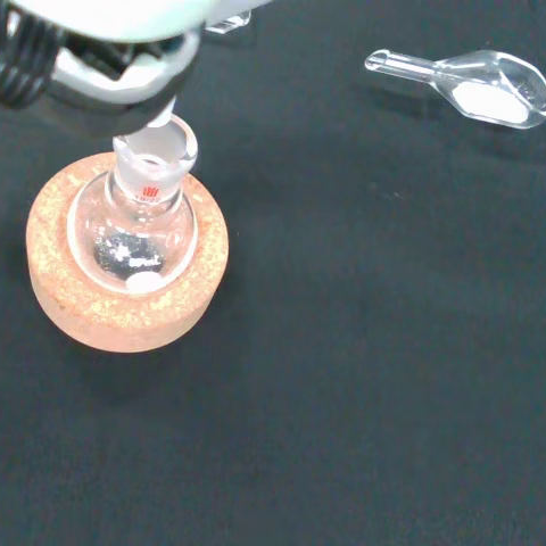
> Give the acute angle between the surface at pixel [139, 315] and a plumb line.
Approx. 84°
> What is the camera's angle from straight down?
Approx. 29°
